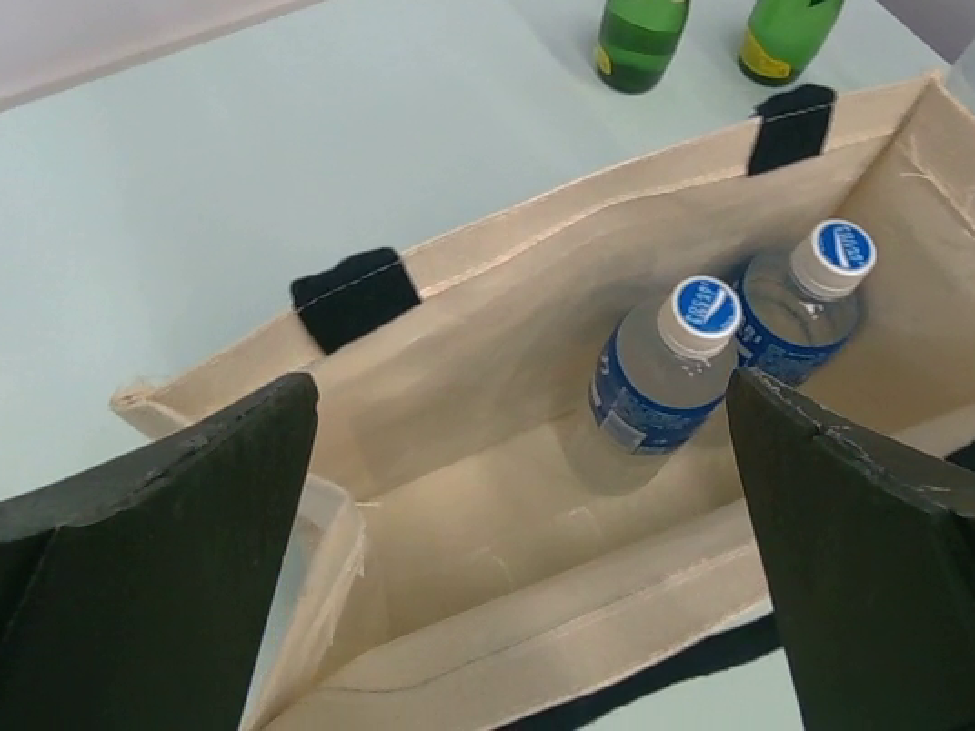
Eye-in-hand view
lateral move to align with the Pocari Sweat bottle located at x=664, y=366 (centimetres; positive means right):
6
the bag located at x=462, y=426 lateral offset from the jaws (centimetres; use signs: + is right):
-4
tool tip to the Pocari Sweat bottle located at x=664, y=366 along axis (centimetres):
10
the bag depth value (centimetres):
42
